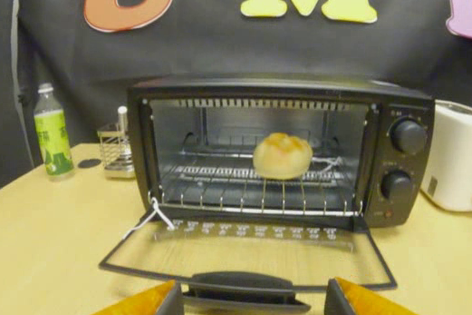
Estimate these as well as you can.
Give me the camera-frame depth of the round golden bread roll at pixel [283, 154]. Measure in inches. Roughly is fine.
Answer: About 13 inches.
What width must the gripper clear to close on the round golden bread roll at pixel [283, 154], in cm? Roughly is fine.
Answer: My estimate is 7 centimetres.
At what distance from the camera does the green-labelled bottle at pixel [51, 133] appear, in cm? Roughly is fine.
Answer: The camera is 44 centimetres from the green-labelled bottle at pixel [51, 133].
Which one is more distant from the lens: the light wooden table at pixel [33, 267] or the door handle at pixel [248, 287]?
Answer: That's the light wooden table.
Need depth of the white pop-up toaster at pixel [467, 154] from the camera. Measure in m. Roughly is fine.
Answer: That's 0.34 metres.
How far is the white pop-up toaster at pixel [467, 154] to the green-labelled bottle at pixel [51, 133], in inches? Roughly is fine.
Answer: Approximately 27 inches.
